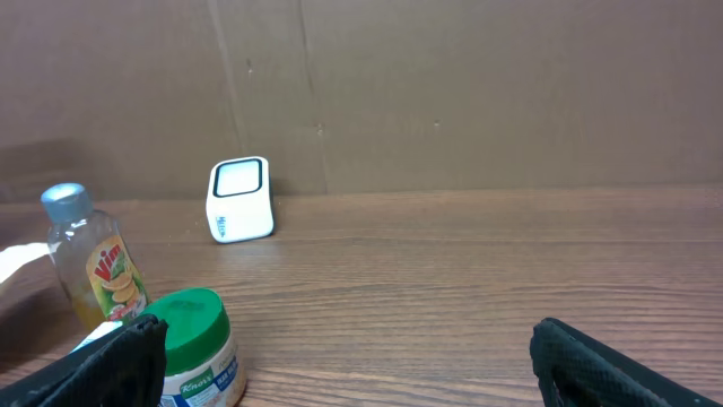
In the camera image, which side of the hand is the bottle at [98, 276] on: right or left? Format: JSON
Answer:
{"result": "left"}
Would the gripper be moving away from the jar at [205, 380] if it traveled left? Format: JSON
Answer:
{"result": false}
With respect to the image's vertical axis, is the bottle at [98, 276] displaced down or up from the jar at [205, 380]? Format: JSON
Answer:
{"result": "up"}
